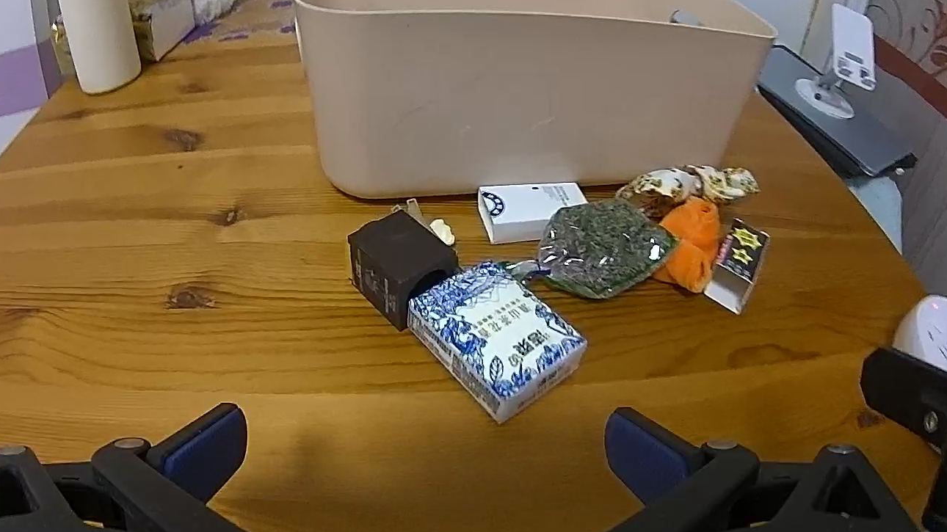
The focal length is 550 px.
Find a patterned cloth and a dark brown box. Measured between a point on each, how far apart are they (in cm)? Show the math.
Patterned cloth: at (691, 182), depth ≈ 28.1 cm
Dark brown box: at (397, 266), depth ≈ 23.2 cm
Gap in the image plane ≈ 16.9 cm
Depth gap = 28.1 - 23.2 = 4.9 cm
Straight-line distance = √(gap in the image plane² + depth gap²) = √(16.9² + 4.9²) = 17.6 cm
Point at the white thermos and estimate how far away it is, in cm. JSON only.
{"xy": [97, 13], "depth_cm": 36.9}
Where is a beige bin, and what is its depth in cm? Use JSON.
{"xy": [522, 86], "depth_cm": 25.6}
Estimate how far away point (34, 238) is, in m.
0.283
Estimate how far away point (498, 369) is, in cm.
20.7
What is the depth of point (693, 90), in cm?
27.3
